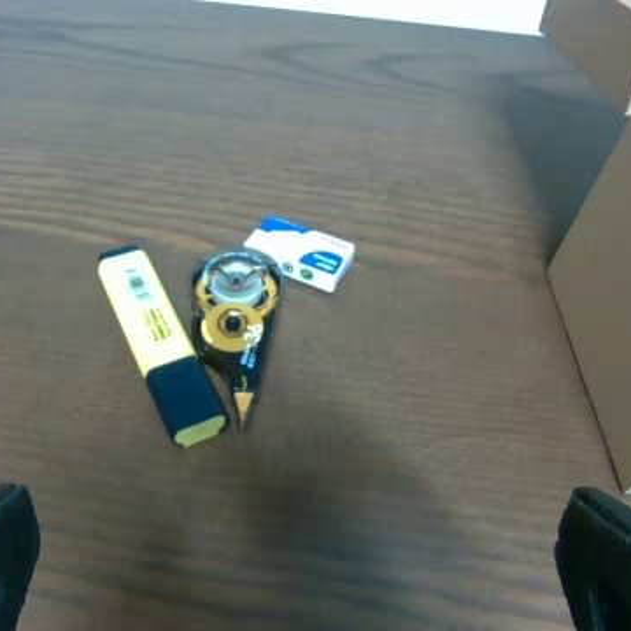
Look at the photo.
Looking at the image, is the yellow highlighter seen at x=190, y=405 situated on the gripper's left or right?
Left.
